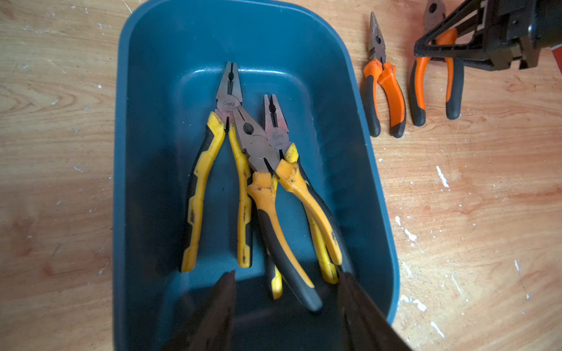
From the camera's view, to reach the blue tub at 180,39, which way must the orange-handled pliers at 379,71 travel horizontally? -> Left.
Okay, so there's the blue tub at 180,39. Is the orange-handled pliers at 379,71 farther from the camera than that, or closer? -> Farther.
